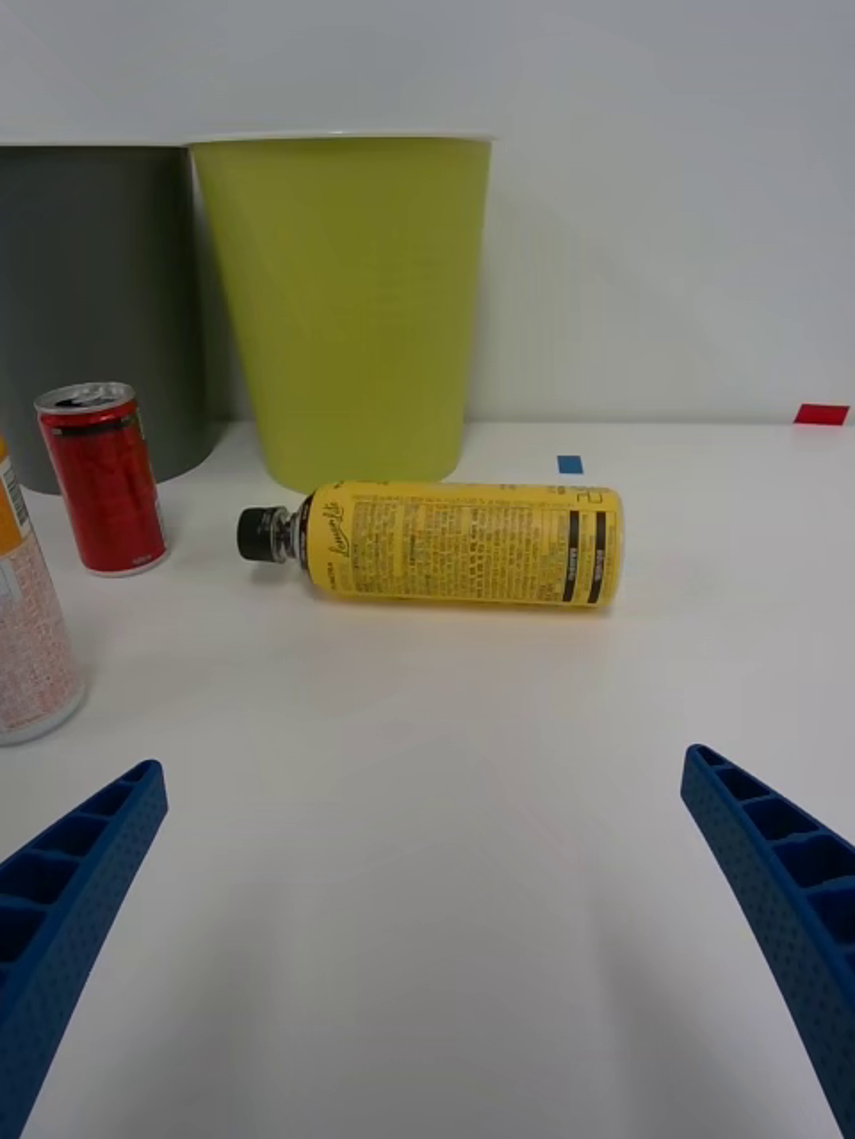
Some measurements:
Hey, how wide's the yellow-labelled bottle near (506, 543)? Approx. 62 millimeters
